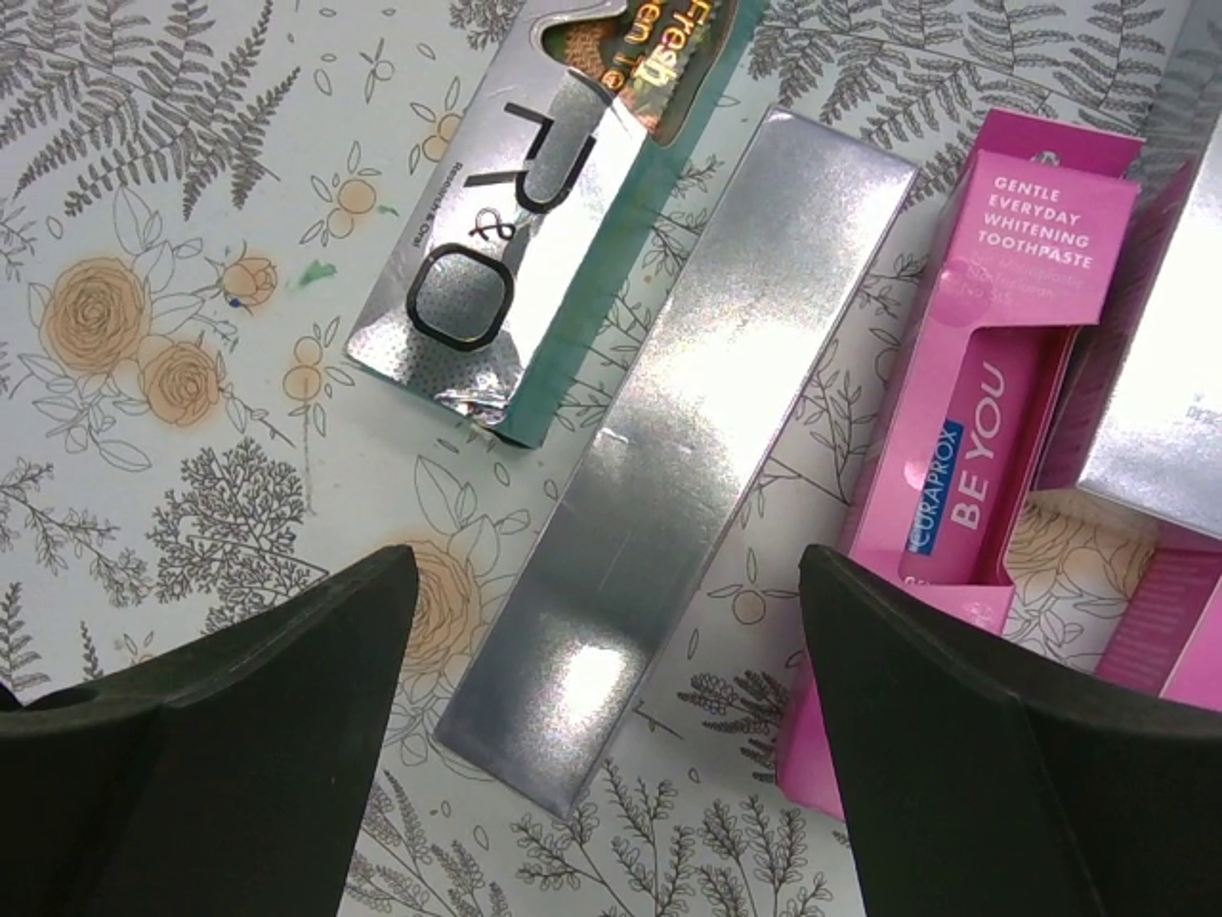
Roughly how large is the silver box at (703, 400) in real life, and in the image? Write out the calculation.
Actual size ≈ 16.5 cm
Edges: (501, 780), (845, 137)
Size in pixels = √((845 - 501)² + (780 - 137)²) = 729 px
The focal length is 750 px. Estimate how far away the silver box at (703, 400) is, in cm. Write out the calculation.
Distance = focal length × actual size / size in pixels = 750 × 16.5 / 729 = 17.0 cm
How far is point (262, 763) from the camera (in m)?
0.086
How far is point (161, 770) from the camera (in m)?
0.067
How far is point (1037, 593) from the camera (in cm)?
19.5
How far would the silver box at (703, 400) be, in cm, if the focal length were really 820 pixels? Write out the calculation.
Distance = focal length × actual size / size in pixels = 820 × 16.5 / 729 = 18.6 cm
